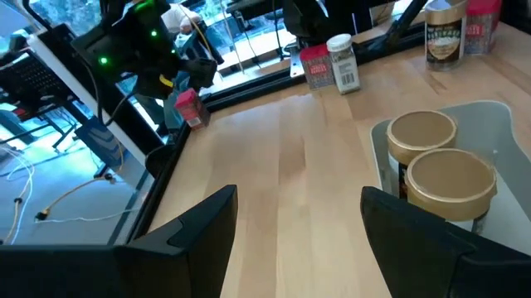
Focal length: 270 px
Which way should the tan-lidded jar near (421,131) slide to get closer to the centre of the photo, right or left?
left
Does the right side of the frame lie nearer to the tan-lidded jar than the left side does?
yes
